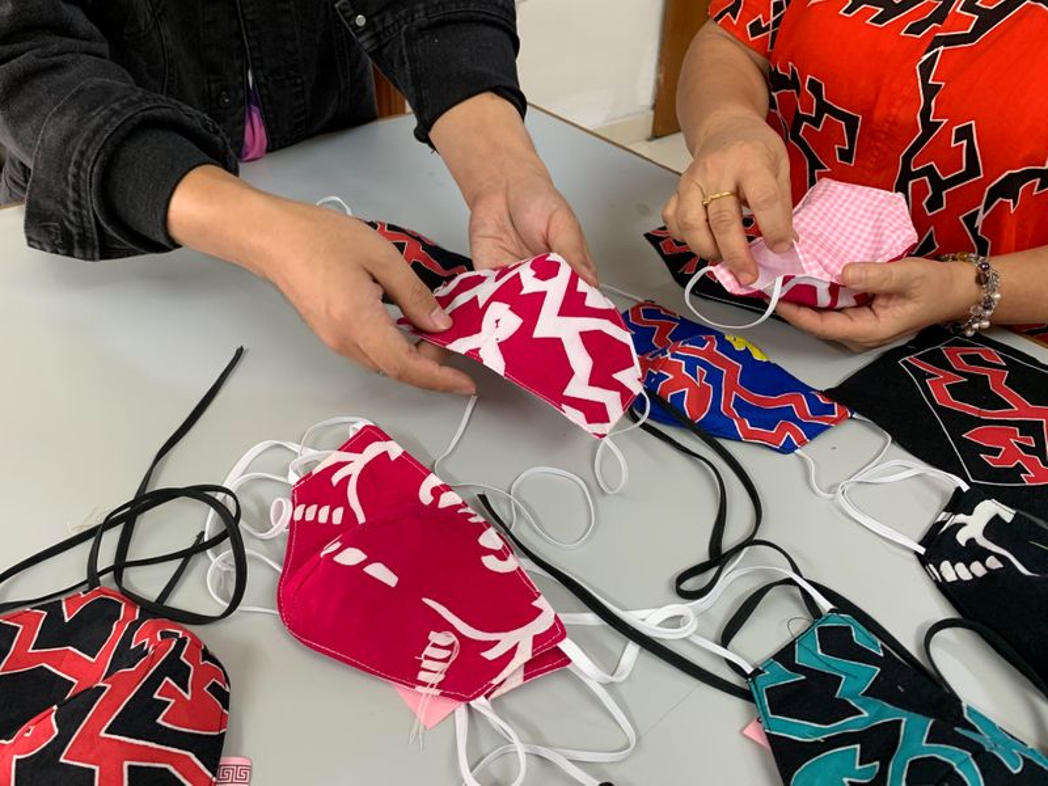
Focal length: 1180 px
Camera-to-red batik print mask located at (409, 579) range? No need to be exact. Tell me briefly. 680mm or so.
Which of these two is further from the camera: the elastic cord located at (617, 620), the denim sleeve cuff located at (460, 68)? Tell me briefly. Probably the denim sleeve cuff.
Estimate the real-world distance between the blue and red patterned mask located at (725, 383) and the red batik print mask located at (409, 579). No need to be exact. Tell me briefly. Approximately 271mm.
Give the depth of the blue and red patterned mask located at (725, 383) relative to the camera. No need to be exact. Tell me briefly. Close to 817mm.
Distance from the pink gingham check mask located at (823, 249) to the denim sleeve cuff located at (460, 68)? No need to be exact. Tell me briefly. Roughly 307mm in a straight line.
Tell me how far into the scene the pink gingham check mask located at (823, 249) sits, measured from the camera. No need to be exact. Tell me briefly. 824mm.
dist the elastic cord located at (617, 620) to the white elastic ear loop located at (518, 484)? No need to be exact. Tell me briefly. Straight line: 122mm.
